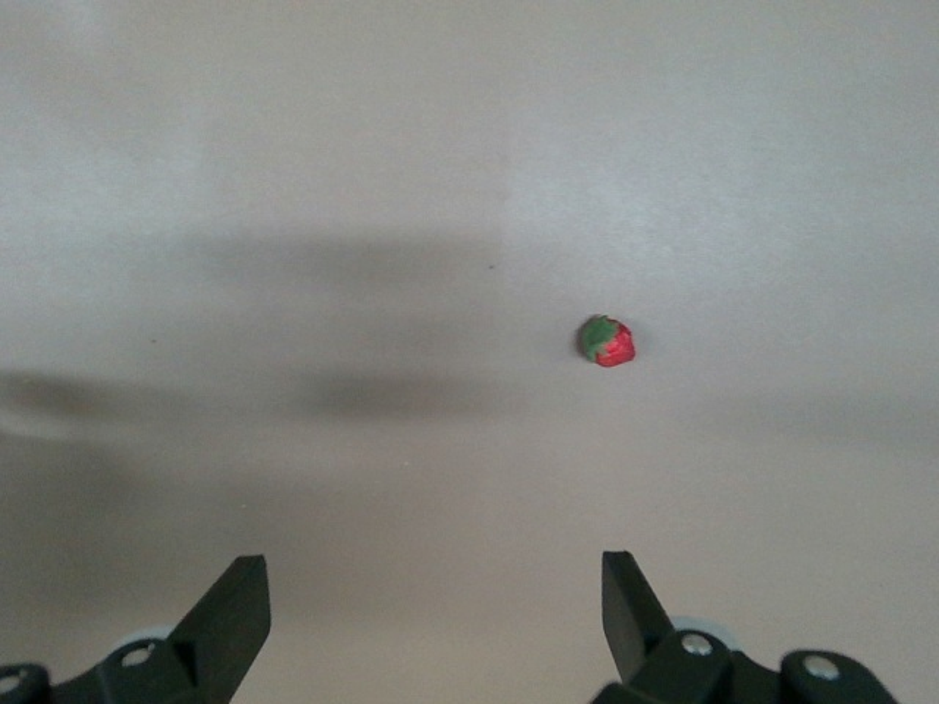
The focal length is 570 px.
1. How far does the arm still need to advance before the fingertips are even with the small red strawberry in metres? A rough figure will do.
Around 0.20 meters.
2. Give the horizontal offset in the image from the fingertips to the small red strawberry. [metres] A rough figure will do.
0.10 meters to the right.
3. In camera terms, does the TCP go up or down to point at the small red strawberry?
Up.
